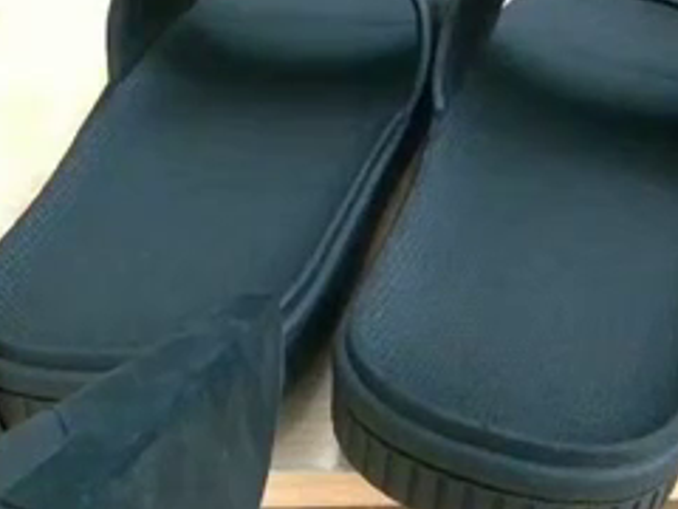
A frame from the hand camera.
Measured from the camera, the spot at <456, 349> is 20.4 cm away.
Measured from the camera, the spot at <456, 255> is 22.6 cm away.
Measured from the camera, the spot at <105, 111> is 29.8 cm away.
Measured from the camera, the spot at <204, 117> is 29.7 cm away.
Measured from the camera, the spot at <281, 284> is 23.8 cm away.
